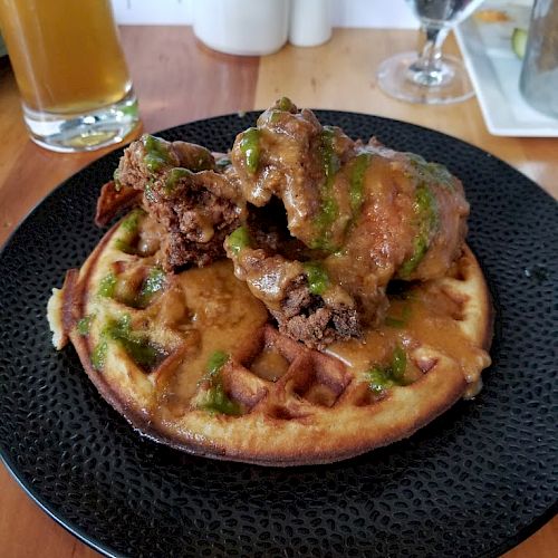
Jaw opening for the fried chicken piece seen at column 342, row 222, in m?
0.084 metres.
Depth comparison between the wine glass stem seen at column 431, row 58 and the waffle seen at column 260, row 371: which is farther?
The wine glass stem.
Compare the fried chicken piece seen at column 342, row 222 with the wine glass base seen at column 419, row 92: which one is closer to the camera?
The fried chicken piece.
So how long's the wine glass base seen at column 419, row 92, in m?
0.064 metres.
